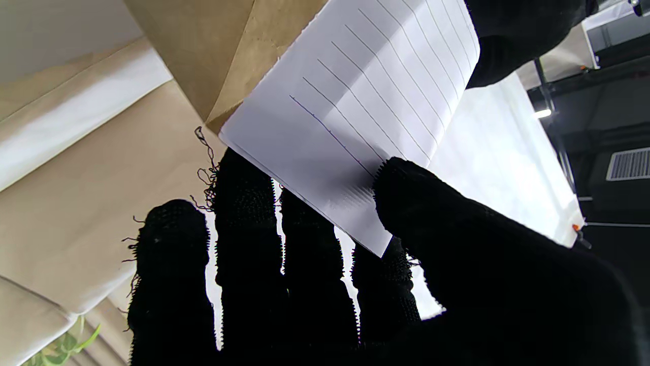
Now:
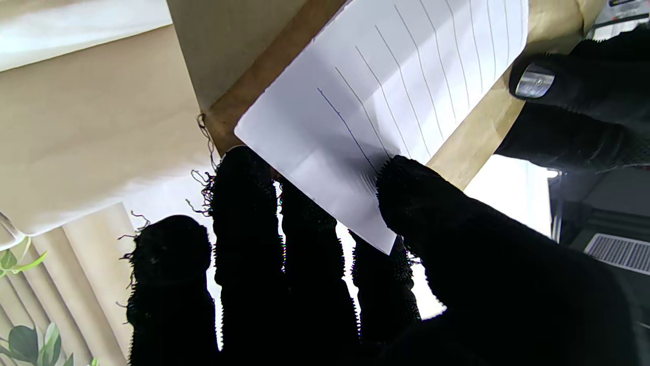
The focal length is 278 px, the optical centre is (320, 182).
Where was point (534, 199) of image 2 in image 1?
[532, 138]
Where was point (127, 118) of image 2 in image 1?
[134, 184]
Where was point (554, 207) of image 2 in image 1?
[556, 145]
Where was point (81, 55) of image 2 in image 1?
[81, 144]
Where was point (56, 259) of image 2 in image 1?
[110, 328]
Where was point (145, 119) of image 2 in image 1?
[150, 180]
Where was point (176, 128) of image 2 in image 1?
[179, 180]
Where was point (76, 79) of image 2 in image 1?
[82, 166]
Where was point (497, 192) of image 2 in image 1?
[493, 143]
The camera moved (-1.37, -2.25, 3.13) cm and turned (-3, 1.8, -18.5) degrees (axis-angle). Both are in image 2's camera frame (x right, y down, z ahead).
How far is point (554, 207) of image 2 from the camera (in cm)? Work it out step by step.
Match in image 1: (556, 145)
Lens distortion: small
With the camera's turn undone = (556, 145) rotated by (3, -1.8, 18.5) degrees = (544, 205)
Disparity in x = 544 - 554 = -10 px
Pixels from centre = 544 - 320 = 224 px
Depth = (focal length · move right - pixels from centre · move ahead) / disparity = (278 · (-1.37) - 224 · 3.13) / (-10) = (-380.86 - 701.12) / (-10) = -1081.98 / (-10) = 108.2 cm
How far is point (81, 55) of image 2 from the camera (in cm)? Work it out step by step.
Match in image 1: (81, 144)
Lens distortion: small
With the camera's turn undone = (81, 144) rotated by (3, -1.8, 18.5) degrees = (90, 49)
Disparity in x = 90 - 81 = 9 px, too small to triangulate
Depth ≈ 37.8 cm
